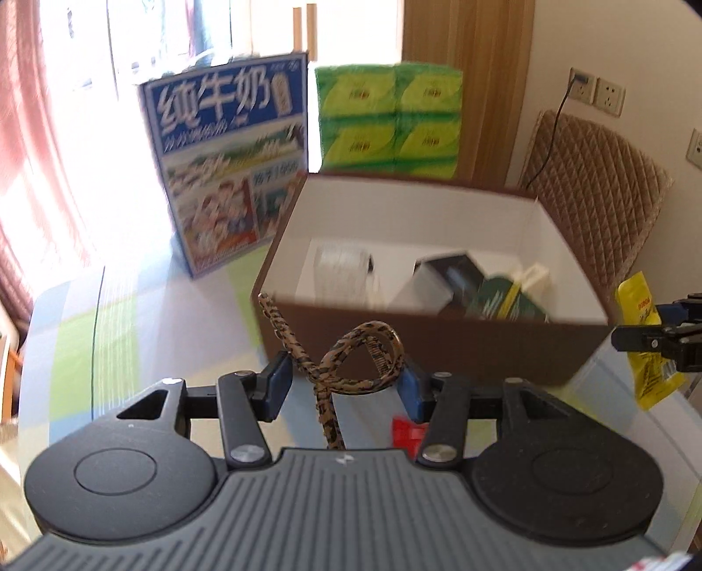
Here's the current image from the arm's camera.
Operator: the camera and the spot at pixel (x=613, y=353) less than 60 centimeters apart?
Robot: yes
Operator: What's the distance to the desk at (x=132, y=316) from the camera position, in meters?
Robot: 0.384 meters
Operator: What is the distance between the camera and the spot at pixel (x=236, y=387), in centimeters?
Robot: 9.2 centimeters
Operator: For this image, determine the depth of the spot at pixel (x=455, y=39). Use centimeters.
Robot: 54.0 centimeters
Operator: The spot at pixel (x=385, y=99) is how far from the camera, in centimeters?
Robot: 46.8 centimeters
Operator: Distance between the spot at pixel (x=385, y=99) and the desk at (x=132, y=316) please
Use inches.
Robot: 19.9 inches
